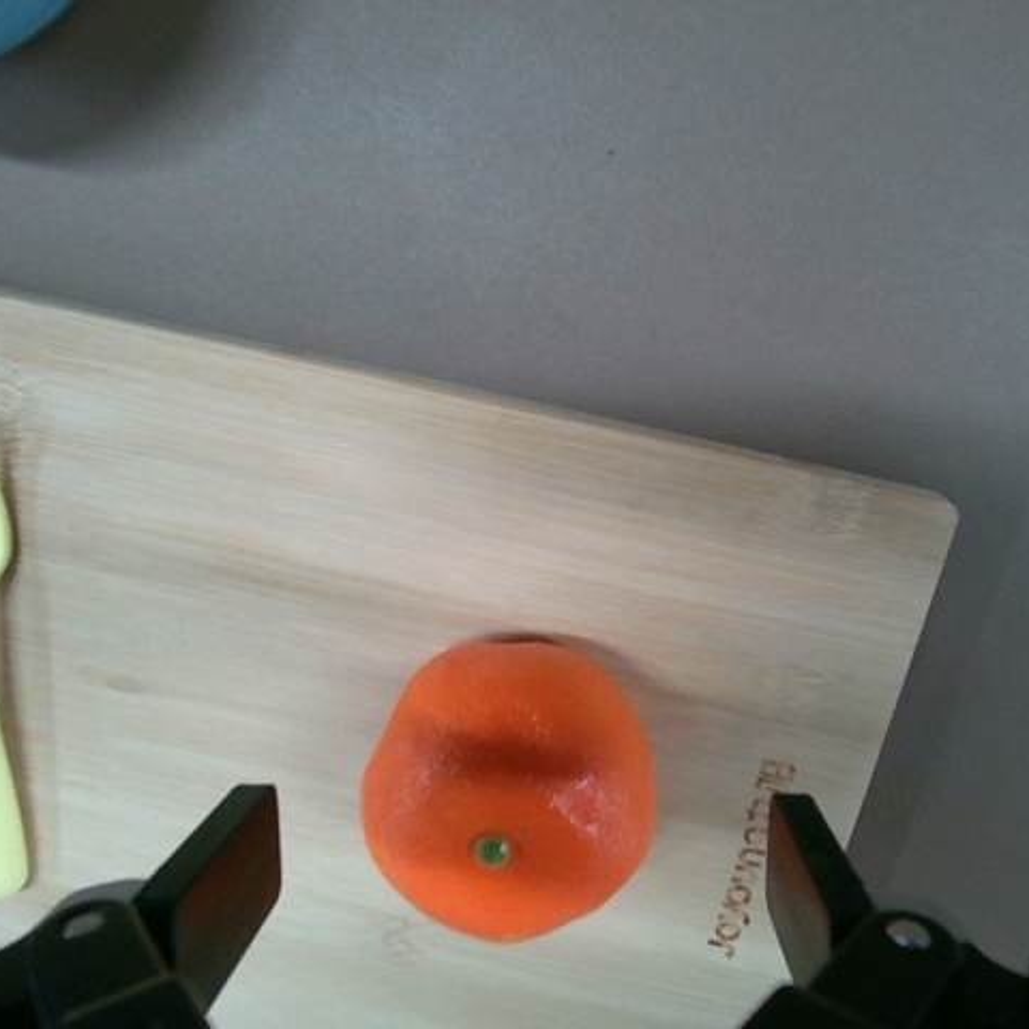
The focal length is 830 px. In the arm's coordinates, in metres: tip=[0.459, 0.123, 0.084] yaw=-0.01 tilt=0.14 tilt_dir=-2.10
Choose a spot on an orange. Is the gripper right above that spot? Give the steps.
Orange: pixel (511, 781)
Going straight down, the gripper lands at: (540, 770)
Gap right in the picture ≈ -0.007 m
Gap up in the picture ≈ -0.002 m
Picture right, in the arm's axes = (cos(yaw), sin(yaw)) = (cos(-0.01), sin(-0.01)) = (1.000, -0.010)
Picture up, in the arm's axes = (-sin(yaw), cos(yaw)) = (0.010, 1.000)
Move = gap right × picture right + gap up × picture up = -0.007 × (1.000, -0.010) + (-0.002) × (0.010, 1.000) = (-0.007, -0.002) m
Target = tip + move = (0.459, 0.123) + (-0.007, -0.002) = (0.452, 0.121) m
Length of the move = √((-0.007)² + (-0.002)²) = 0.007 m
Lined up (within 0.02 m)? 0.007 < 0.02, so yes
